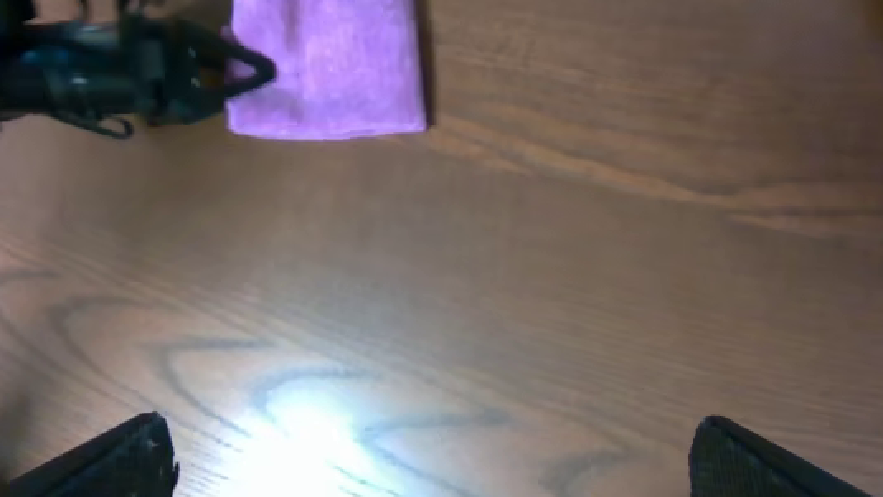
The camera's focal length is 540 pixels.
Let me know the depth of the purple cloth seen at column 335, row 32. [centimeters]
Approx. 42.8 centimeters.

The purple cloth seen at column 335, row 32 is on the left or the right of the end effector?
Left.

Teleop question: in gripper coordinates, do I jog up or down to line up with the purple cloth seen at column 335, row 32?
Up.

